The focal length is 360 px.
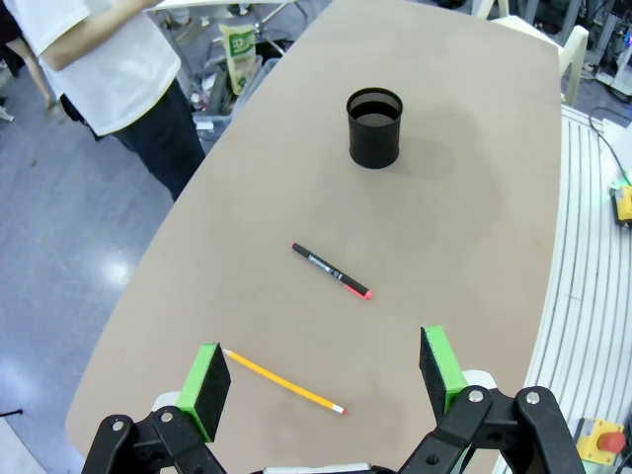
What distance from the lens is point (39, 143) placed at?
2288 mm

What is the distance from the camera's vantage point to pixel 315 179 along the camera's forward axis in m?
0.567

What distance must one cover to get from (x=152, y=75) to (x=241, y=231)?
0.584 metres

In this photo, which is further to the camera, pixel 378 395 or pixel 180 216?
pixel 180 216

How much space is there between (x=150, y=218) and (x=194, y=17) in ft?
6.992

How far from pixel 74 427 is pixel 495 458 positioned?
0.629 metres

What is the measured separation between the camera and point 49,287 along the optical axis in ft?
5.494

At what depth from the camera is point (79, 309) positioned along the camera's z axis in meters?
1.590

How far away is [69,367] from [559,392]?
2.007m

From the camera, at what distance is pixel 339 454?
393 millimetres

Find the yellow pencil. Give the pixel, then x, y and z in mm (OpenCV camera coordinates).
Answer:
(283, 382), at (-44, 179, 435)

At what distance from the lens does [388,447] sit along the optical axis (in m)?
0.388

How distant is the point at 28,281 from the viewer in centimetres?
171.4

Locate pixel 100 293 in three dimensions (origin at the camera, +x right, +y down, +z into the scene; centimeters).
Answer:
(-113.4, 26.2, 161.3)

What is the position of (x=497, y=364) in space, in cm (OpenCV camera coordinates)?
(23.5, 15.9, 41.2)

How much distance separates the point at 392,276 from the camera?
19.04 inches

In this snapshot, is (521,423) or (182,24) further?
(182,24)

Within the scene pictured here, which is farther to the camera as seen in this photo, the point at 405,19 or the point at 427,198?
the point at 405,19
